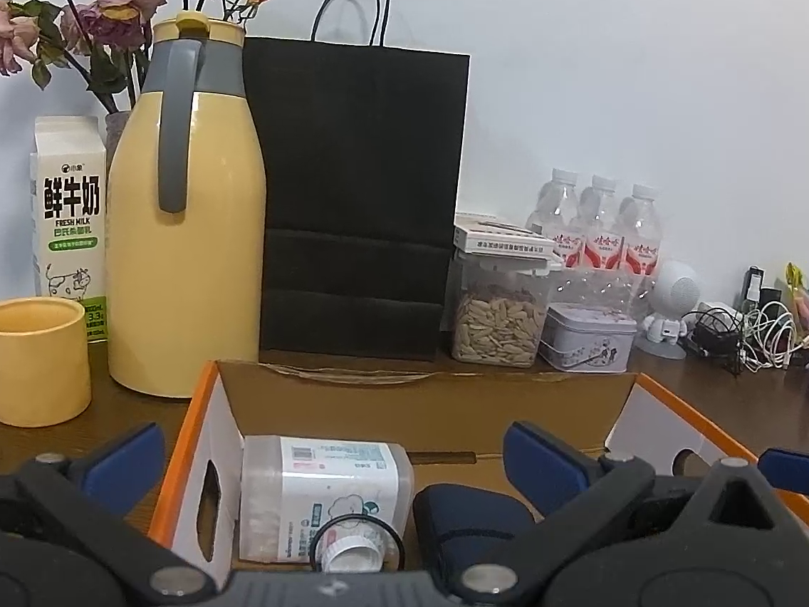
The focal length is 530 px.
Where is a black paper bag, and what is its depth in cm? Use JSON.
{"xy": [359, 128], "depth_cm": 52.0}
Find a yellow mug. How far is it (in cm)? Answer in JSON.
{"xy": [31, 344], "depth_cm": 33.2}
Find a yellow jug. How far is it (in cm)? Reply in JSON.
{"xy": [186, 179], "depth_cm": 36.3}
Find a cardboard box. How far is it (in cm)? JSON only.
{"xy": [451, 421], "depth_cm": 36.5}
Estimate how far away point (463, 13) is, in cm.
58.7
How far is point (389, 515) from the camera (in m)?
0.242
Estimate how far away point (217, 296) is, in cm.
41.7
